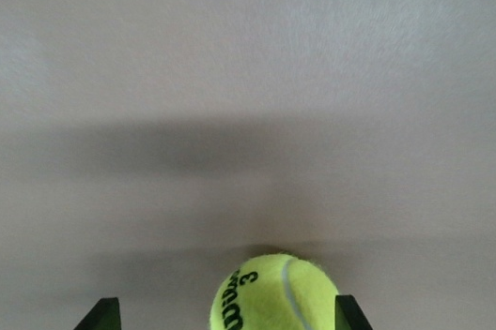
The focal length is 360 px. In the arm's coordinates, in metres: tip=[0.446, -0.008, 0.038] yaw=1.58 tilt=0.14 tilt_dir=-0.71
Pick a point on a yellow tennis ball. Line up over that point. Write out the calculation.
Yellow tennis ball: at (275, 322)
Spot straight below the gripper: (229, 297)
Gap right in the image ≈ 0.021 m
Gap up in the image ≈ -0.003 m
Image right, in the arm's axes = (cos(yaw), sin(yaw)) = (cos(1.58), sin(1.58)) = (-0.009, 1.000)
Image up, in the arm's axes = (-sin(yaw), cos(yaw)) = (-1.000, -0.009)
Move = gap right * image right + gap up * image up = 0.021 * (-0.009, 1.000) + (-0.003) * (-1.000, -0.009) = (0.003, 0.021) m
Target = tip + move = (0.446, -0.008) + (0.003, 0.021) = (0.449, 0.013) m
Length of the move = sqrt(0.003^2 + 0.021^2) = 0.021 m
Already lined up (within 0.02 m)? 0.021 >= 0.02, so no
